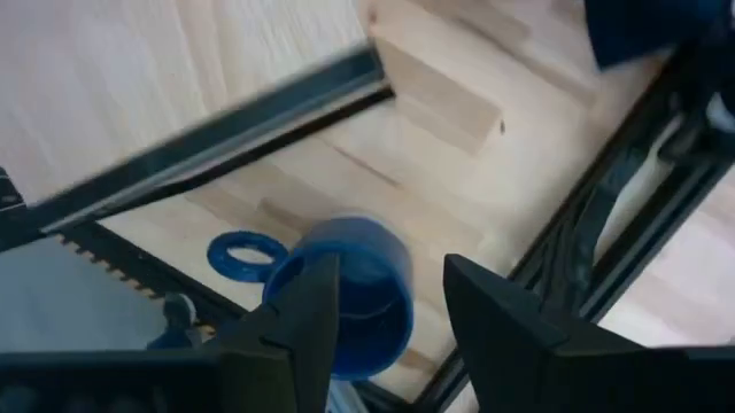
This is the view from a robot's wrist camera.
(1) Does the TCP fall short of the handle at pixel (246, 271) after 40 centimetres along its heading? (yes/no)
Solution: No
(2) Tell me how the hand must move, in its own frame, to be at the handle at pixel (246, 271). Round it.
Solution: Left by 4 inches, then down by 4 inches, then forward by 6 inches
